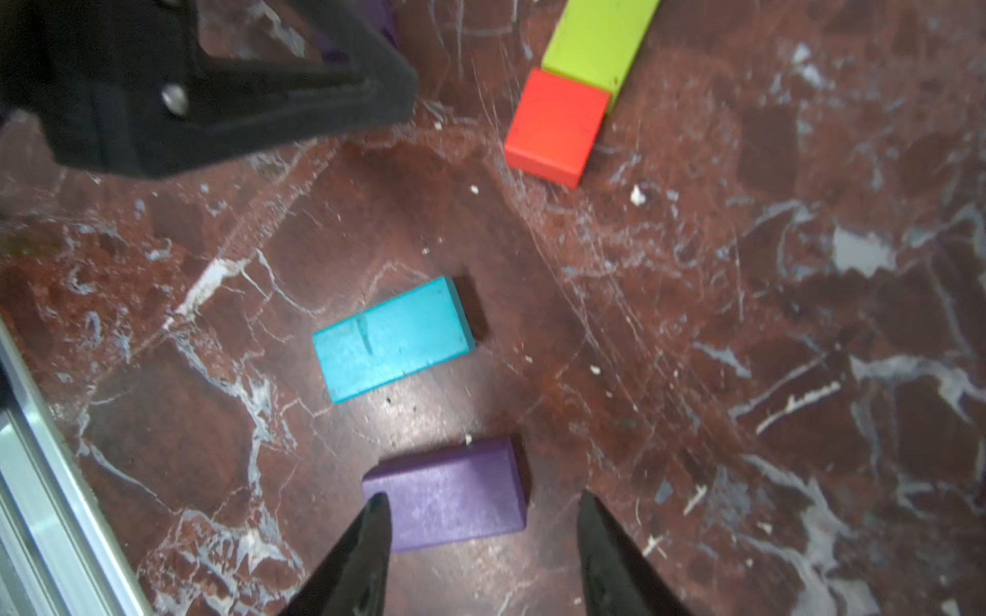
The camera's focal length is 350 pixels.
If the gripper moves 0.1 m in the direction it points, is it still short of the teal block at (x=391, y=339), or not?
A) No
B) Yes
A) No
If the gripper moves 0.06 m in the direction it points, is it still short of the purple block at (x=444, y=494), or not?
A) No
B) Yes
A) No
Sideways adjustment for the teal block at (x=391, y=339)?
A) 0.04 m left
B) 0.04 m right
A) 0.04 m left
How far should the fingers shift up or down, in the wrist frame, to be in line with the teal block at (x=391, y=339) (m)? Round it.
0.02 m up
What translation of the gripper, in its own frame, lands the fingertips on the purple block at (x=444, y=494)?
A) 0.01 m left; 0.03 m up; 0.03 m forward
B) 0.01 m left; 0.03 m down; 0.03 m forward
B) 0.01 m left; 0.03 m down; 0.03 m forward
